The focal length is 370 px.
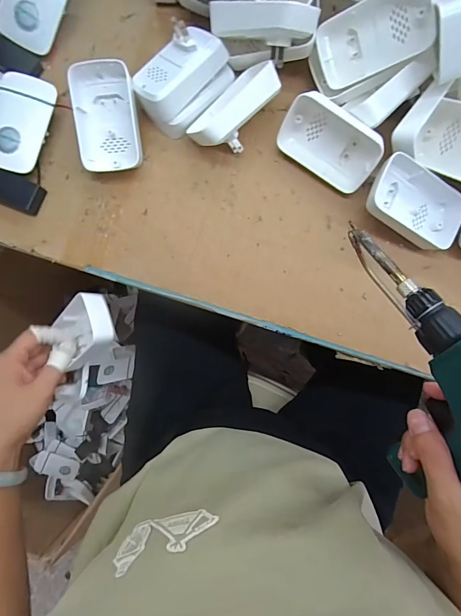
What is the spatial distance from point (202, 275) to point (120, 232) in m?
0.098

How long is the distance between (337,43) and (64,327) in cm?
41.1

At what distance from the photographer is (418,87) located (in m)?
0.351

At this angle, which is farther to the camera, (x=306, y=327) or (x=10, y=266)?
(x=10, y=266)

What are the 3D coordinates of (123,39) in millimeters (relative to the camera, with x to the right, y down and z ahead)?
(-118, -297, 406)

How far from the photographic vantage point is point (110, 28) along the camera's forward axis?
40.4 centimetres

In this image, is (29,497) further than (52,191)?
Yes

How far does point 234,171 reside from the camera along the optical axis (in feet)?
1.267

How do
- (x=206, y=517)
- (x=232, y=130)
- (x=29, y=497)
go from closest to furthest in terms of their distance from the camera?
(x=206, y=517) < (x=232, y=130) < (x=29, y=497)

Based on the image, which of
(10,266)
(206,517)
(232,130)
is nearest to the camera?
(206,517)

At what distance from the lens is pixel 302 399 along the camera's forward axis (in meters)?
0.584

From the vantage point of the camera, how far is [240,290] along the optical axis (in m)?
0.374

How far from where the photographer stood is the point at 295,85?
1.275 ft

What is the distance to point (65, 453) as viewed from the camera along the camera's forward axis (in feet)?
2.927

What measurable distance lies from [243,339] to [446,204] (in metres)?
0.758

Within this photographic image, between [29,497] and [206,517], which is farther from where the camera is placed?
[29,497]

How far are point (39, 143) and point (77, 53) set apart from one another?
115mm

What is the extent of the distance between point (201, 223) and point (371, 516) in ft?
1.241

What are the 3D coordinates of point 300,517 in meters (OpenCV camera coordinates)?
(0.054, 0.160, 0.281)

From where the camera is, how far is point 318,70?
365 millimetres

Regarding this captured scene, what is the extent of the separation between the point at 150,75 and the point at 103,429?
0.692m

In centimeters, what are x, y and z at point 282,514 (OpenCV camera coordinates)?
(4.0, 16.0, 28.4)

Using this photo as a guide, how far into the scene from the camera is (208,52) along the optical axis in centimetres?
34.9
